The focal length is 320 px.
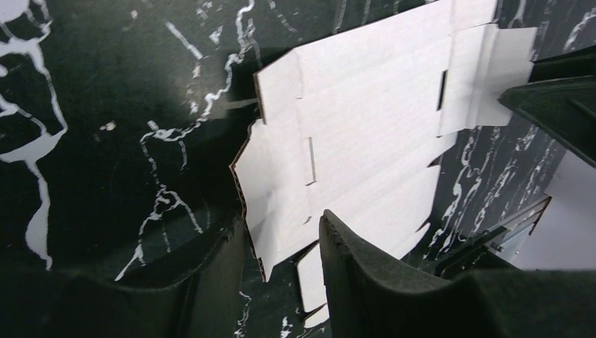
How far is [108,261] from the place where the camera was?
13.6 centimetres

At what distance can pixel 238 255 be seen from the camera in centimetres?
12.0

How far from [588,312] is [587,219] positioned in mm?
766

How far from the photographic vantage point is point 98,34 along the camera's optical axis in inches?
3.96

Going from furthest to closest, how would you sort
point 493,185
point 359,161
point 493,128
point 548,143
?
point 548,143 → point 493,185 → point 493,128 → point 359,161

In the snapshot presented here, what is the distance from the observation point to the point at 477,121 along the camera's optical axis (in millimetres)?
264

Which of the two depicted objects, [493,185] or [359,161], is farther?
[493,185]

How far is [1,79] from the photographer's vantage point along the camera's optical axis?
91 mm

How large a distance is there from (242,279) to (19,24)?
0.160m

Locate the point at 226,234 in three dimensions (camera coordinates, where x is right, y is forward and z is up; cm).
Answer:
(-2.3, 10.2, -2.1)

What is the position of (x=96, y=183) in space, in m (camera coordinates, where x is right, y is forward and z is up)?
(-0.076, 0.119, -0.005)

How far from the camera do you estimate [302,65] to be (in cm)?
15.3

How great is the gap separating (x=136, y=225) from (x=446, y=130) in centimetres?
23.3

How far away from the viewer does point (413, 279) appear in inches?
1.56

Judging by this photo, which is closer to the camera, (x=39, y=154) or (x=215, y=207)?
(x=39, y=154)

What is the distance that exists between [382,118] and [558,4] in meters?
0.232

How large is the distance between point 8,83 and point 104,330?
9.4 centimetres

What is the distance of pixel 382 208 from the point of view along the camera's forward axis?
0.256 meters

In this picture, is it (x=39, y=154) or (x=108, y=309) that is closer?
(x=108, y=309)

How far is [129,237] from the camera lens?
0.137 m

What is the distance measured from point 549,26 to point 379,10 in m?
0.239

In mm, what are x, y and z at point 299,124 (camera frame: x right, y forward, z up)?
(1, 166, 22)

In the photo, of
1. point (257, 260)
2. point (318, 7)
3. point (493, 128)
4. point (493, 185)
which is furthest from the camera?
point (493, 185)
